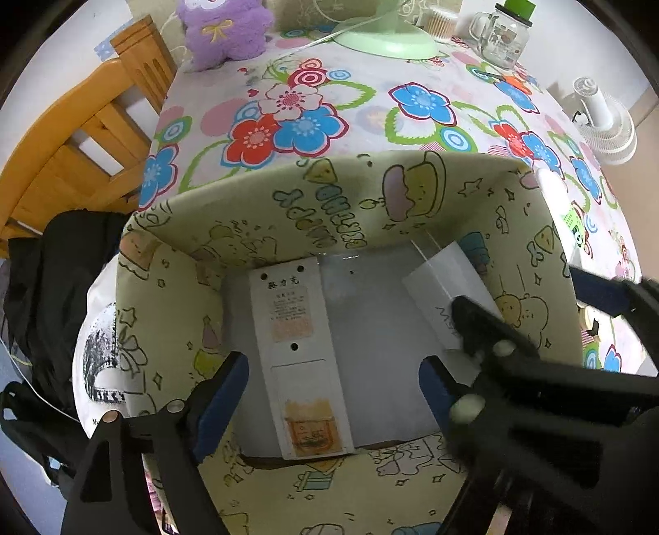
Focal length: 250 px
1. Which has the lower depth value, pixel (523, 240) or pixel (380, 373)?
(A) pixel (380, 373)
(B) pixel (523, 240)
B
2. Can you tell how far pixel (373, 84) is from the camera?
(A) 223 millimeters
(B) 361 millimeters
(C) 583 millimeters
A
3. Let me know the depth of pixel (534, 259).
(A) 53 millimeters
(B) 173 millimeters
(C) 96 millimeters
C
4. whats closer to the camera pixel (247, 231) or pixel (245, 150)
(A) pixel (247, 231)
(B) pixel (245, 150)
A
5. How far does the camera sit from pixel (315, 322)?
(A) 1254 millimeters
(B) 321 millimeters
(C) 162 millimeters
(D) 634 millimeters
C
6. Not the pixel distance, the real one: how far is pixel (380, 373) from pixel (245, 150)?
(A) 78 millimeters
(B) 132 millimeters
(C) 373 millimeters
(D) 222 millimeters
D
